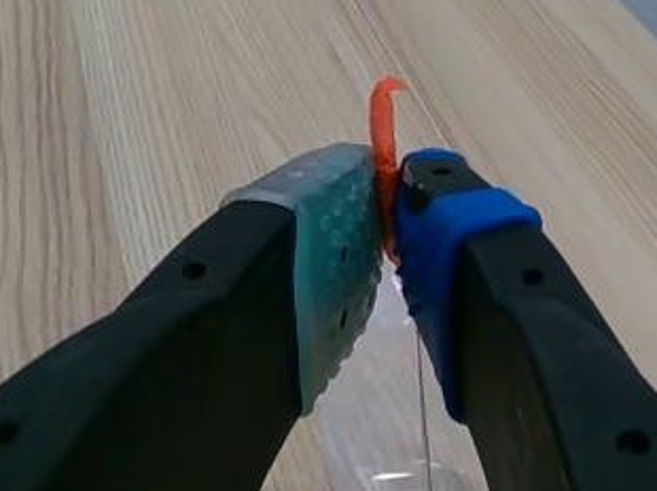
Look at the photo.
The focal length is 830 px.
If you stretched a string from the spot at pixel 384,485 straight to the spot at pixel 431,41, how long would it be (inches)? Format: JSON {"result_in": 11.9}
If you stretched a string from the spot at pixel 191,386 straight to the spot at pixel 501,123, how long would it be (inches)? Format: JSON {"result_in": 15.9}
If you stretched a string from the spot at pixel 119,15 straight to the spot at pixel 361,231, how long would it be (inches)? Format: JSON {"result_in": 15.2}
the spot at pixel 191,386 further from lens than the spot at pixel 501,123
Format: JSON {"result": false}
